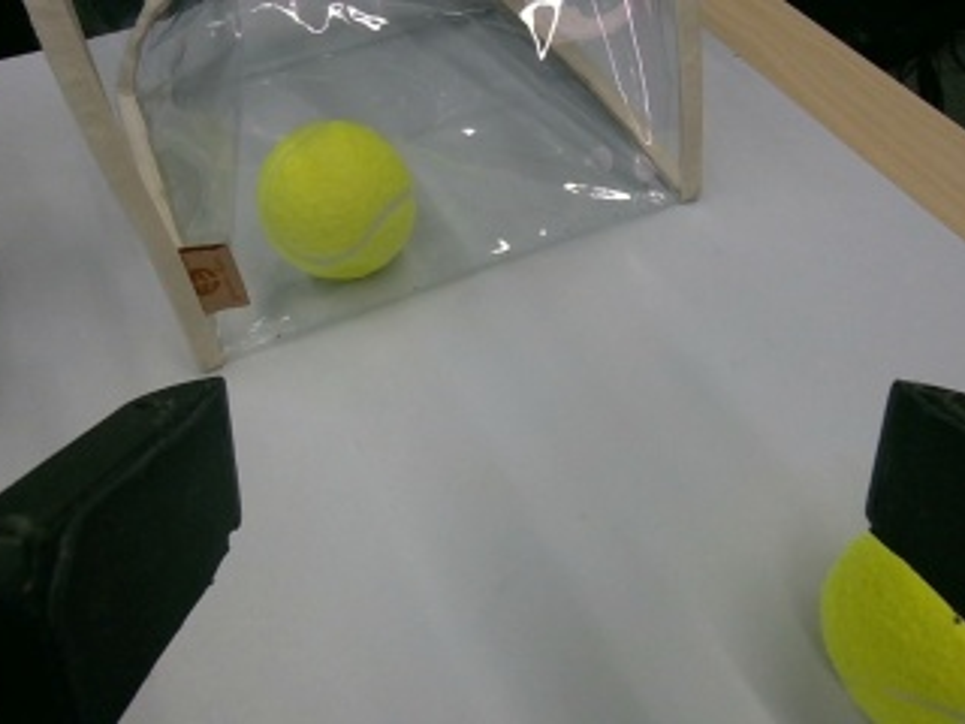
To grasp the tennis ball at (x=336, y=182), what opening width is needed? 6.2 cm.
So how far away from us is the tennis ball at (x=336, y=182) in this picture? 25.4 cm.
